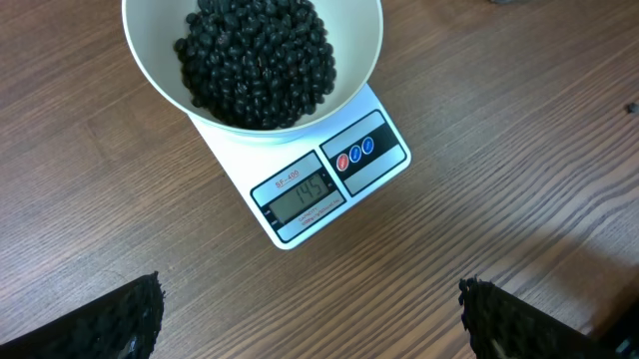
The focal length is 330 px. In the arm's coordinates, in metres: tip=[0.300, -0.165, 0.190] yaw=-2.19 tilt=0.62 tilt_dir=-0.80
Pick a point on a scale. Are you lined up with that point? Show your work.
Scale: pixel (303, 179)
Spot straight below the gripper: (291, 251)
Gap right in the image: about 0.008 m
Gap up in the image: about 0.062 m
Image right, in the arm's axes = (cos(yaw), sin(yaw)) = (cos(-2.19), sin(-2.19)) = (-0.580, -0.814)
Image up, in the arm's axes = (-sin(yaw), cos(yaw)) = (0.814, -0.580)
Move = gap right * image right + gap up * image up = 0.008 * (-0.580, -0.814) + 0.062 * (0.814, -0.580) = (0.046, -0.042) m
New position = tip + move = (0.300, -0.165) + (0.046, -0.042) = (0.346, -0.207) m
Distance to move = sqrt(0.046^2 + (-0.042)^2) = 0.062 m
Lined up (within 0.02 m)? 0.062 >= 0.02, so no
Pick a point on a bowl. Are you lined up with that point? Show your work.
Bowl: pixel (156, 25)
Spot straight below the gripper: (291, 251)
Gap right in the image: about -0.102 m
Gap up in the image: about 0.162 m
Image right, in the arm's axes = (cos(yaw), sin(yaw)) = (cos(-2.19), sin(-2.19)) = (-0.580, -0.814)
Image up, in the arm's axes = (-sin(yaw), cos(yaw)) = (0.814, -0.580)
Move = gap right * image right + gap up * image up = -0.102 * (-0.580, -0.814) + 0.162 * (0.814, -0.580) = (0.191, -0.011) m
New position = tip + move = (0.300, -0.165) + (0.191, -0.011) = (0.491, -0.176) m
Distance to move = sqrt(0.191^2 + (-0.011)^2) = 0.191 m
Lined up (within 0.02 m)? 0.191 >= 0.02, so no
